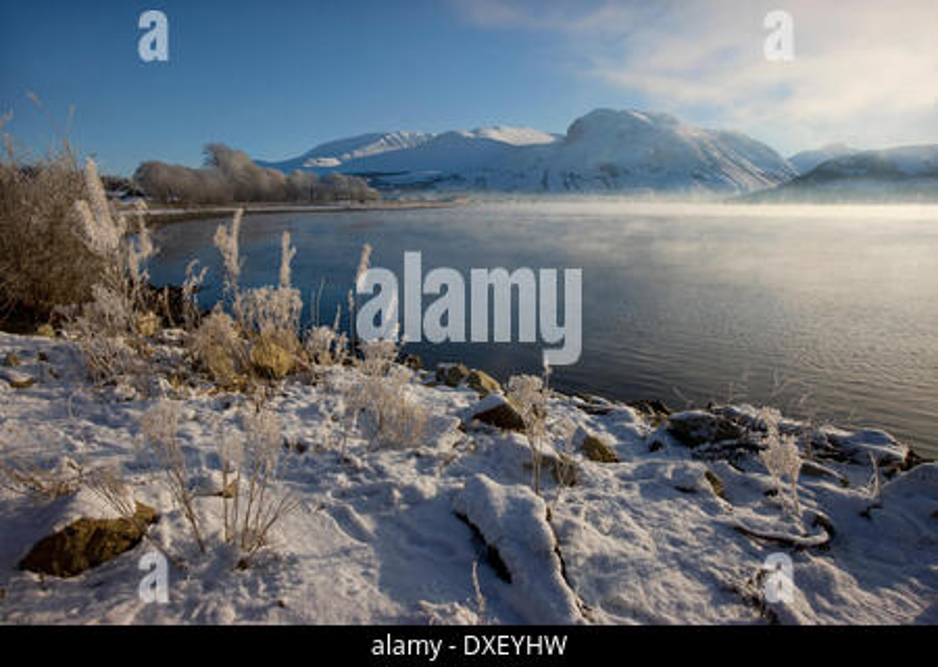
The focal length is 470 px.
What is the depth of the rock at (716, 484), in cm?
355.2
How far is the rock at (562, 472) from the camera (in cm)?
346.2
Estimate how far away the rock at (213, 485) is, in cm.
293.9
